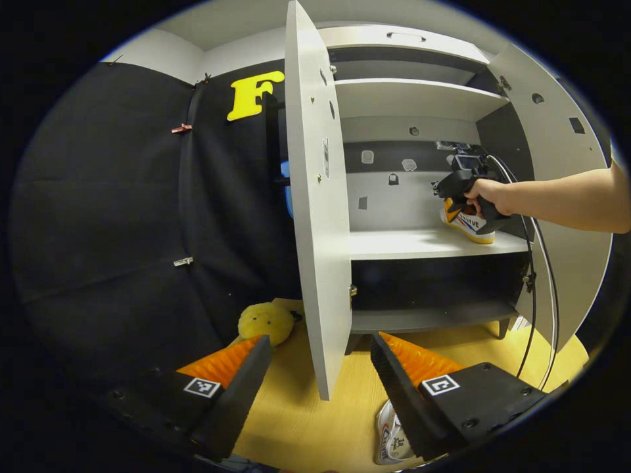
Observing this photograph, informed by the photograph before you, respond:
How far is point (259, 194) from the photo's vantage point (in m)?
0.808

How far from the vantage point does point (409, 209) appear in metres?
0.605

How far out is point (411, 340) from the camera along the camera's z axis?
48.2 cm

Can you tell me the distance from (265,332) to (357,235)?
0.403 m

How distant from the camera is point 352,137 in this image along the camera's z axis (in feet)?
1.978

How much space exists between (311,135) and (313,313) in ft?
0.615

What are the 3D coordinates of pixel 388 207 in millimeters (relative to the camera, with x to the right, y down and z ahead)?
(229, -104, 623)

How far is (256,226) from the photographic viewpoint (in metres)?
0.834

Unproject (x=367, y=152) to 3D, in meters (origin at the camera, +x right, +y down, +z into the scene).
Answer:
(0.163, -0.304, 0.602)

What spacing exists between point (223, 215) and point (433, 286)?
858mm

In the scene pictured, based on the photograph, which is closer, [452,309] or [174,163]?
[452,309]

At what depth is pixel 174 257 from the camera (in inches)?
29.53

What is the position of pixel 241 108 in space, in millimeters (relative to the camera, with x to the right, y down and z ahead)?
(-340, -667, 752)

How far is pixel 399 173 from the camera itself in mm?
588

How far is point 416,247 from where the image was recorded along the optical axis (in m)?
0.412

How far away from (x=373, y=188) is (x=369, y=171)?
6.3 centimetres

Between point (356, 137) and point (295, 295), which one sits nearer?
point (356, 137)

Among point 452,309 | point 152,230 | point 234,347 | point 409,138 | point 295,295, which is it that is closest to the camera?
point 234,347

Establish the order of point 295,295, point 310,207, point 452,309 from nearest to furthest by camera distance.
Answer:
point 310,207
point 452,309
point 295,295

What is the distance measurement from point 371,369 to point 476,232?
444 millimetres

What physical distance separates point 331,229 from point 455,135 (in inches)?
24.69

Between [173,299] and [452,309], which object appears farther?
[173,299]

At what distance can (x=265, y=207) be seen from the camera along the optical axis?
0.814 meters
